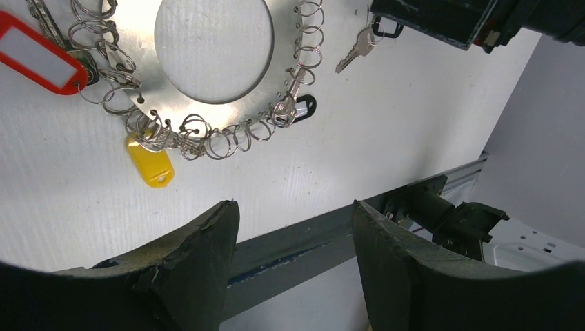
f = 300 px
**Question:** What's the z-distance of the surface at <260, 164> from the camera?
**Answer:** 260 mm or so.

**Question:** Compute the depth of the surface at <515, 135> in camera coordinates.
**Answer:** 680 mm from the camera.

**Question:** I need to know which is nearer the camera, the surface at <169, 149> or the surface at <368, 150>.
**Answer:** The closer one is the surface at <169, 149>.

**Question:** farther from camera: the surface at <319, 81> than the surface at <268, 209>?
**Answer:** no

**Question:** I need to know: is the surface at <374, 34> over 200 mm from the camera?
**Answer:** yes

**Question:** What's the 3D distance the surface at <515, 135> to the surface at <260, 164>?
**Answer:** About 684 mm apart.

